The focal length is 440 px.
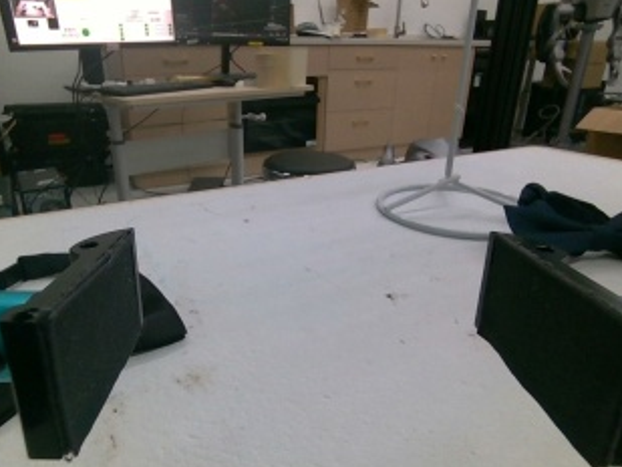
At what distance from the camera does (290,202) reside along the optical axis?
42.0 centimetres

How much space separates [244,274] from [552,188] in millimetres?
364

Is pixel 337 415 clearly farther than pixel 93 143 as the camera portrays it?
No

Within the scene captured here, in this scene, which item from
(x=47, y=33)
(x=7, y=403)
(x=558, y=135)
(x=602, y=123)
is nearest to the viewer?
(x=7, y=403)

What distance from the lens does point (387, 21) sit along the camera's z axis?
3108 millimetres

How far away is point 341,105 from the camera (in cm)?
292.5

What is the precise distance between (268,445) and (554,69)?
358.7 centimetres

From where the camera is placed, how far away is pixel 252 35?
1854 mm

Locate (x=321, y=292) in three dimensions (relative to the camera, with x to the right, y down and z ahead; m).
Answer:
(0.005, 0.036, 0.265)

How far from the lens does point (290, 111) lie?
2.85 meters

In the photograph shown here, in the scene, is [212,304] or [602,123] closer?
[212,304]

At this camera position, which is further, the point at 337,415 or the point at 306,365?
the point at 306,365

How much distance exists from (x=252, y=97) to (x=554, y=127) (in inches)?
107.35

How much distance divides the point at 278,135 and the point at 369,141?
0.68m

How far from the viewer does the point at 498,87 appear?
2.20 metres

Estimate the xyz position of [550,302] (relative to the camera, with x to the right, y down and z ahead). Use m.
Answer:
(0.042, 0.012, 0.082)

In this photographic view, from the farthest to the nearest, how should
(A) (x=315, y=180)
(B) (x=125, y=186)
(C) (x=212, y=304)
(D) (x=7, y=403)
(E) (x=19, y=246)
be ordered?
(B) (x=125, y=186), (A) (x=315, y=180), (E) (x=19, y=246), (C) (x=212, y=304), (D) (x=7, y=403)

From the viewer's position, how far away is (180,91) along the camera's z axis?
1453mm

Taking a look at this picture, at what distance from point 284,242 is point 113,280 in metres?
0.25

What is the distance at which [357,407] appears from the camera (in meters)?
0.18

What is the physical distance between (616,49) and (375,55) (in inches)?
62.00

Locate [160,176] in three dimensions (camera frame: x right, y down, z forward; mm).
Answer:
(-895, -340, 2509)

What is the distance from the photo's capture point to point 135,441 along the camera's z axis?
0.16 m
